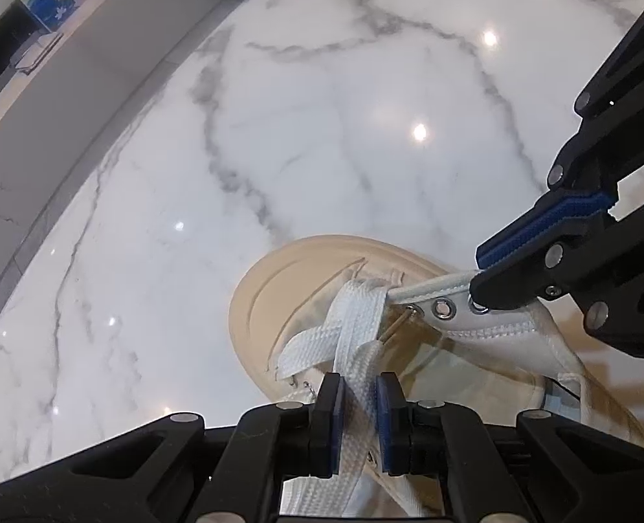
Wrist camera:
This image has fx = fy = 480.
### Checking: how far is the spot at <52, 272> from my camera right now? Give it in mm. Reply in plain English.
Seen from the camera, the spot at <52, 272> lies at a depth of 444 millimeters.

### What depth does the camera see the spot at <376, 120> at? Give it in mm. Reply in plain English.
The spot at <376, 120> sits 345 millimeters from the camera.

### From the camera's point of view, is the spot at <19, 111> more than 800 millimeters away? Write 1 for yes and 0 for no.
1

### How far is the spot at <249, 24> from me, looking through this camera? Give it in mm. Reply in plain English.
Seen from the camera, the spot at <249, 24> lies at a depth of 494 millimeters.

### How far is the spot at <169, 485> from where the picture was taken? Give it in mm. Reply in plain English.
The distance between the lens and the spot at <169, 485> is 72 millimeters.

